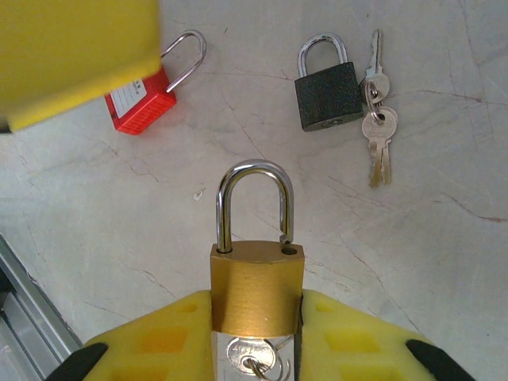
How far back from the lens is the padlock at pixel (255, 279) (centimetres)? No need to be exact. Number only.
8
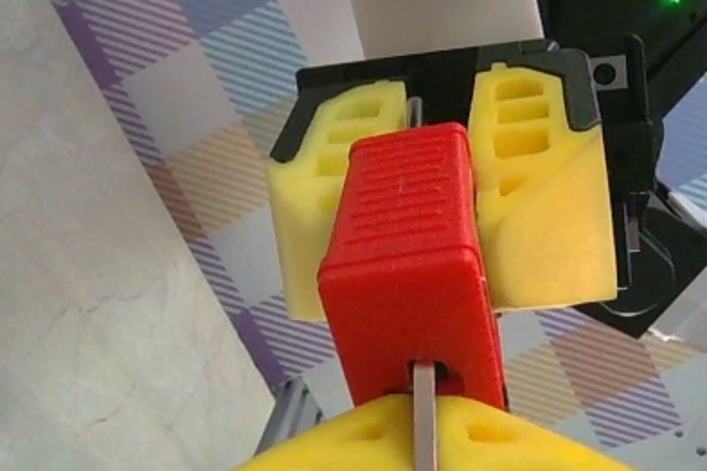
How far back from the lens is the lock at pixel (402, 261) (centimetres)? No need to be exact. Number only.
9
